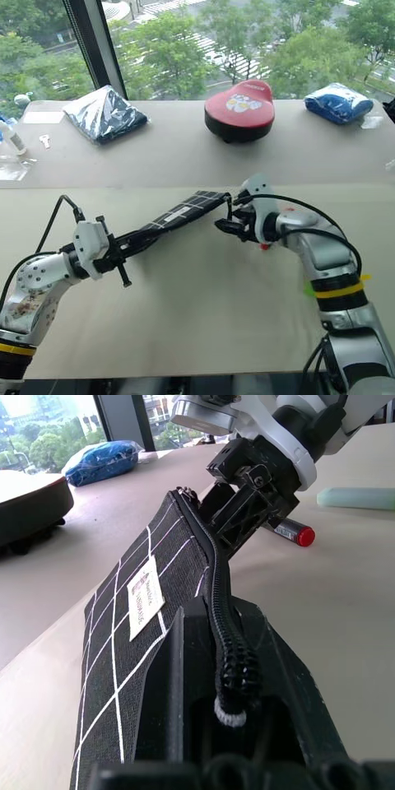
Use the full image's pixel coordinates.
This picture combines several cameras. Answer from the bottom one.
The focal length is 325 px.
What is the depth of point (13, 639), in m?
0.270
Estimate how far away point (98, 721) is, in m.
0.133
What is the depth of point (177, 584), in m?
0.142
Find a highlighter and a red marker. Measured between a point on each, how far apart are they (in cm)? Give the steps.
Highlighter: pixel (381, 499), depth ≈ 31.1 cm
Red marker: pixel (291, 532), depth ≈ 29.1 cm
Offset in the image plane ≈ 10.3 cm
Depth offset = 31.1 - 29.1 = 2.0 cm
Straight-line distance = √(offset in the image plane² + depth offset²) = √(10.3² + 2.0²) = 10.5 cm
